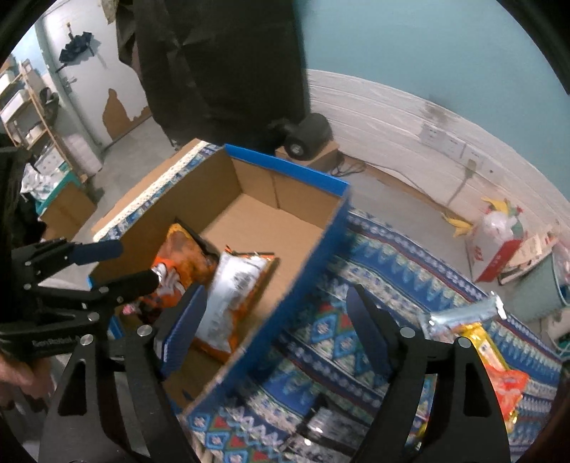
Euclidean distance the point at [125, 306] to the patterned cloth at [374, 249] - 13.6in
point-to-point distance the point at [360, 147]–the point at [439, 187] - 15.0in
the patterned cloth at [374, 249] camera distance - 11.5in
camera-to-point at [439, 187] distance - 26.7in
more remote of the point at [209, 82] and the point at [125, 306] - The point at [209, 82]
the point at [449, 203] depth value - 26.7in
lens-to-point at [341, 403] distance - 7.7in
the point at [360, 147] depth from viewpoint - 33.7in
